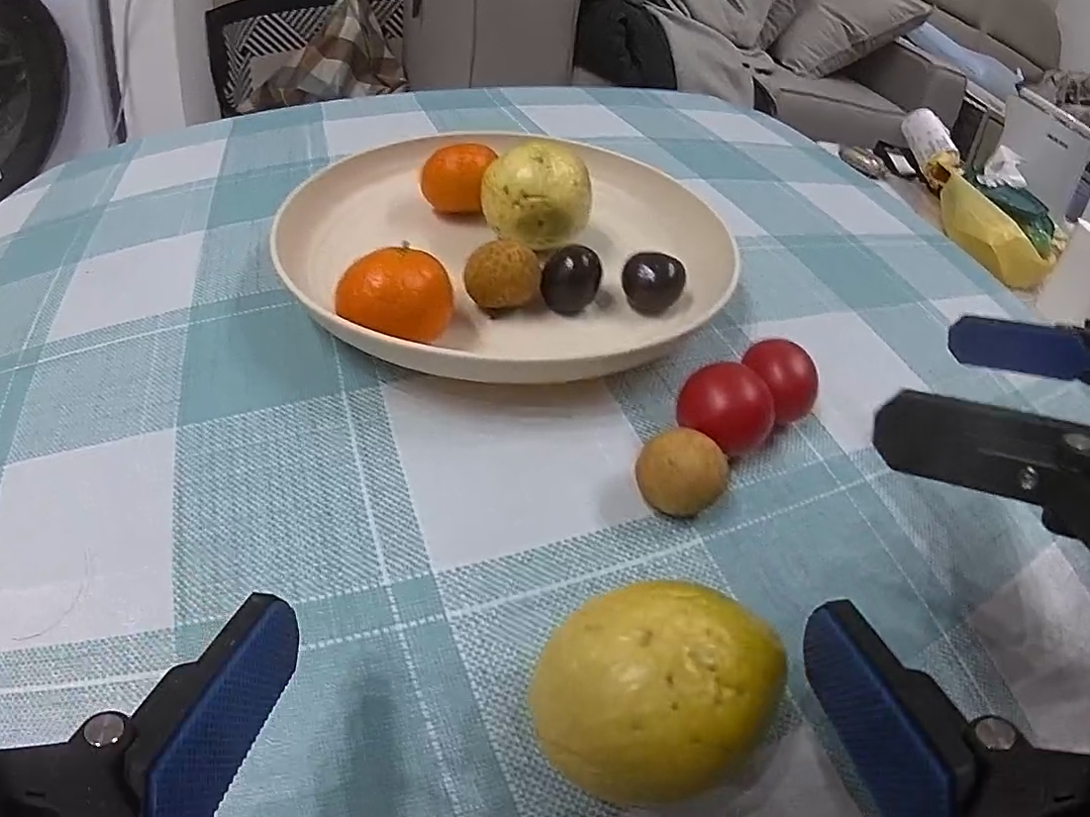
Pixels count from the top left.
What would you say the width of the brown longan near (681, 472) is (mm)? Reply in plain English.
Answer:
To fit around the brown longan near (681, 472), the fingers should spread 26 mm.
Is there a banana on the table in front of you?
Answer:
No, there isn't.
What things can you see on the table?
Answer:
I can see a cream plate, two orange citrus fruits, two large yellow-green fruits, two small brown round fruits, two dark round fruits and two red round fruits on a checked tablecloth.
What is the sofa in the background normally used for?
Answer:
Sitting and relaxing.
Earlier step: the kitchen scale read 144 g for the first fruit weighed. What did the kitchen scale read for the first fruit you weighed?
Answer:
The scale read 144 g for the first fruit.
